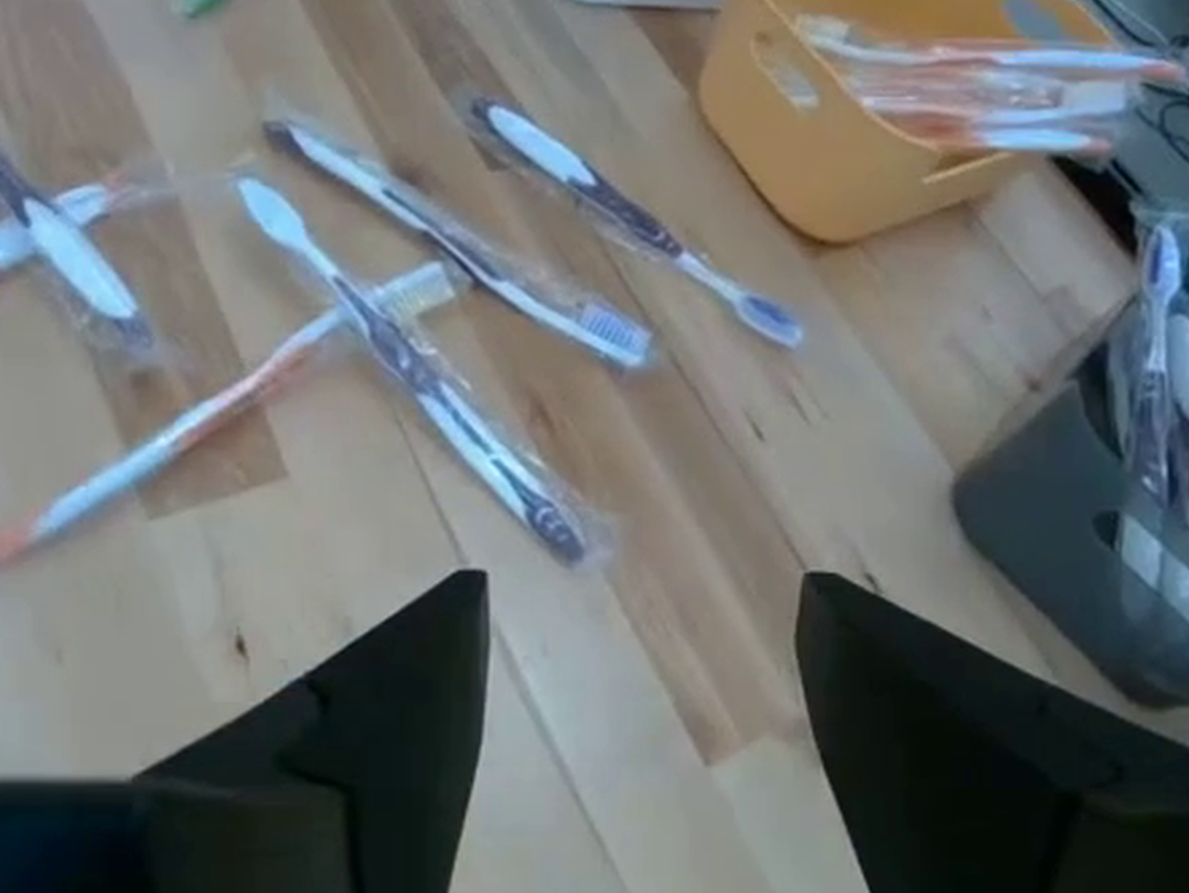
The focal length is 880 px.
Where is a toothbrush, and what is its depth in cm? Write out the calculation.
Position in the image: (504, 122)
Edges: (471, 100), (801, 342)
Size in the image = √((801 - 471)² + (342 - 100)²) = 409 px
Actual size ≈ 18.8 cm
Distance = focal length · actual size / size in the image = 880 · 18.8 / 409 = 40.4 cm
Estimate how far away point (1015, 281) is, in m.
0.46
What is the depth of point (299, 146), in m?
0.36
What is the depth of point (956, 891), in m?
0.07
